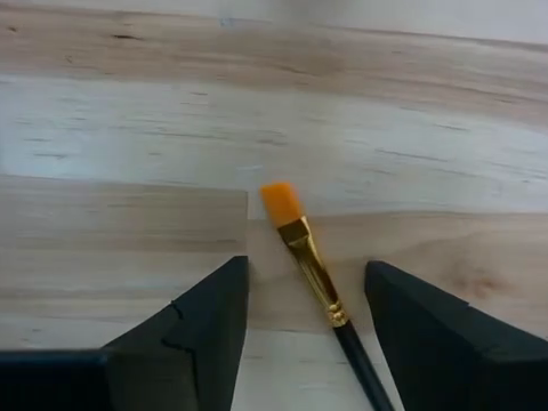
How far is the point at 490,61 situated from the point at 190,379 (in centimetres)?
9.1

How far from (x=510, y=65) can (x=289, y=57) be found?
0.167 ft

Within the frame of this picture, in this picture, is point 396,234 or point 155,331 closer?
point 155,331

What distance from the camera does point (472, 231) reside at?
9.3cm

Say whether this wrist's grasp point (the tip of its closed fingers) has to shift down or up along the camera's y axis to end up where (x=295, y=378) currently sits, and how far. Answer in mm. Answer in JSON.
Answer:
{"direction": "down", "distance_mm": 29}

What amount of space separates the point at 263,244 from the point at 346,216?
2.3 cm

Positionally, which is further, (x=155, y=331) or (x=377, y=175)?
(x=377, y=175)

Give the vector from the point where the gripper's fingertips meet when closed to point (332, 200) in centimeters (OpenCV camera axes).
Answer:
(0.4, -2.1, -1.7)

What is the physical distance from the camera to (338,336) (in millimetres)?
100

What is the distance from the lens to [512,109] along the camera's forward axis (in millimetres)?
86

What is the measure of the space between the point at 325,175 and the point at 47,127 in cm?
7.0

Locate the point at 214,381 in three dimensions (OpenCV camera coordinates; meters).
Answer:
(-0.011, 0.033, 0.069)

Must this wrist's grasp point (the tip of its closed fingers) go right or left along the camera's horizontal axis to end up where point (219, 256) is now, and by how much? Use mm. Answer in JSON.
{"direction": "left", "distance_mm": 25}

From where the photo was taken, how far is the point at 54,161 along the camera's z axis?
9.3 cm

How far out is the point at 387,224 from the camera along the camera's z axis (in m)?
0.09

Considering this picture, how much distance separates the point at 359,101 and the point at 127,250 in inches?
2.77

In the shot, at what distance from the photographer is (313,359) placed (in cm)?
10.3

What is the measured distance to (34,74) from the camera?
8.9cm

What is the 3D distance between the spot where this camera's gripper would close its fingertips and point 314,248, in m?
0.02

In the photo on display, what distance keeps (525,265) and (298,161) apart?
0.213 ft

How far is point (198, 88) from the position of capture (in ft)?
0.29

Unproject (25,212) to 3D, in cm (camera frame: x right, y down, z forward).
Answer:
(-6.6, 0.2, 9.7)

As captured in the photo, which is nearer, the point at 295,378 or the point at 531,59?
the point at 531,59

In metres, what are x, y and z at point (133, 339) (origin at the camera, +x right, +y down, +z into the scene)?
(-0.023, 0.022, 0.061)

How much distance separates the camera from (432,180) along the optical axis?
0.09 metres
